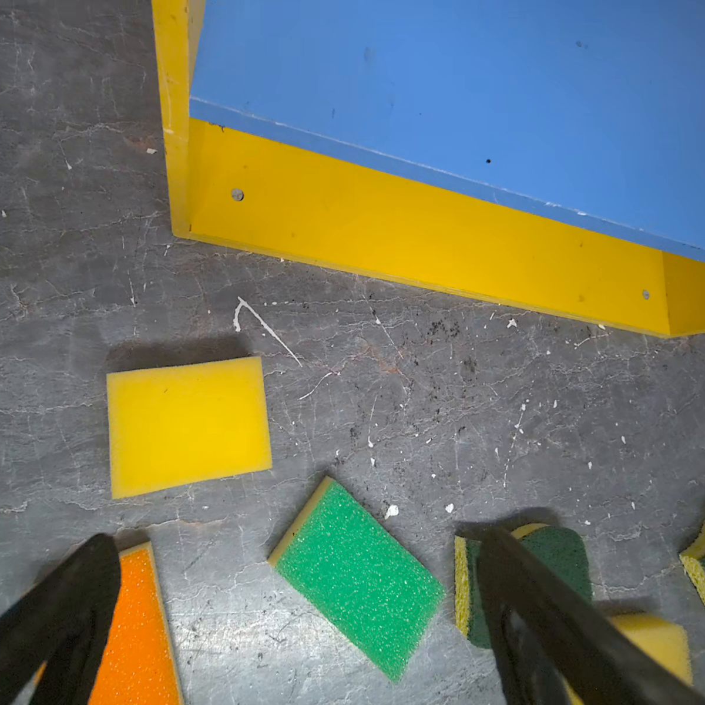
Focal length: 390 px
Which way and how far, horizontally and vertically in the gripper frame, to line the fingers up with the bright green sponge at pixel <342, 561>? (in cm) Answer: To center the bright green sponge at pixel <342, 561> on the tool axis, the gripper moves 3.1 centimetres right and 16.5 centimetres down.
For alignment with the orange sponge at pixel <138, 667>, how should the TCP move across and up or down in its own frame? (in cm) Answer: The alignment correction needed for the orange sponge at pixel <138, 667> in the gripper's frame is 9.3 centimetres left and 17.9 centimetres down.
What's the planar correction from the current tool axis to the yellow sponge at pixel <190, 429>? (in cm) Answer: The sideways and vertical offset from the gripper's axis to the yellow sponge at pixel <190, 429> is 6.8 centimetres left and 7.5 centimetres down.
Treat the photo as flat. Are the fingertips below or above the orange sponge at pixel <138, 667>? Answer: In the photo, the fingertips are above the orange sponge at pixel <138, 667>.
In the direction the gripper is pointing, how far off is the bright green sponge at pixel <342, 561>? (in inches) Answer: Around 4.6 inches to go.
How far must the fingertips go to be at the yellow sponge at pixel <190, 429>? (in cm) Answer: Around 17.2 centimetres to the yellow sponge at pixel <190, 429>.
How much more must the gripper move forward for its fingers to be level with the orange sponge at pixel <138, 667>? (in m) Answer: 0.065 metres more.
